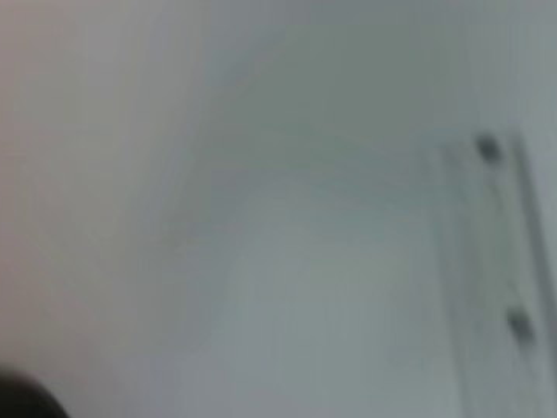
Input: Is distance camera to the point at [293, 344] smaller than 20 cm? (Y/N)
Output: N
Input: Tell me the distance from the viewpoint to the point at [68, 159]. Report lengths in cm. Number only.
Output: 30.2
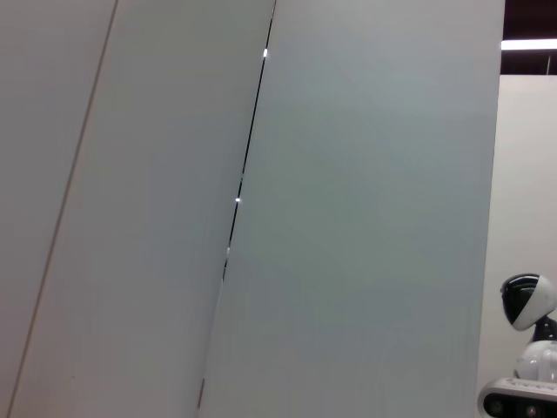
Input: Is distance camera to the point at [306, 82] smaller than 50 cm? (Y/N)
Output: N
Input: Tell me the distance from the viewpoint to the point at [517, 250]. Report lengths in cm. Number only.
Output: 246.9
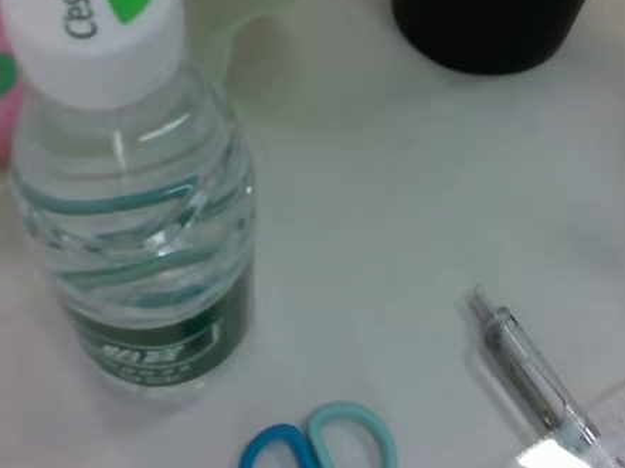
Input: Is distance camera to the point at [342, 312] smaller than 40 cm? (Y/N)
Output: Y
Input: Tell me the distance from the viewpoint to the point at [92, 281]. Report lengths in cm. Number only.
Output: 20.8
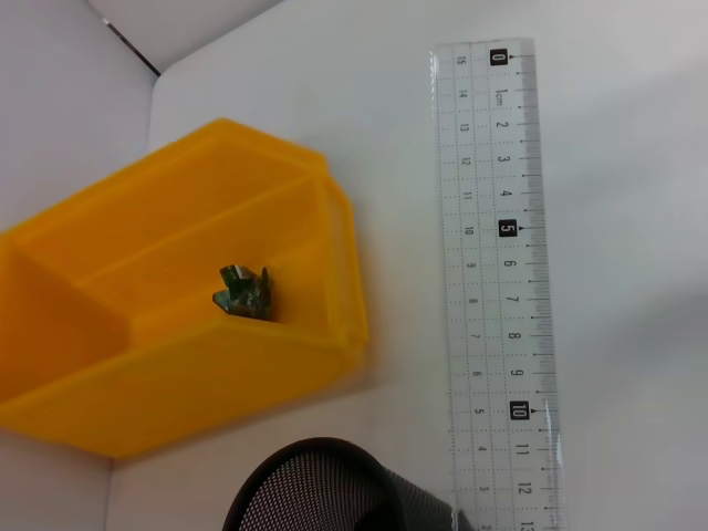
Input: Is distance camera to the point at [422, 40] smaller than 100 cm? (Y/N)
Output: Y
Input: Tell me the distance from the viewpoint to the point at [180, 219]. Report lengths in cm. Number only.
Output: 43.9
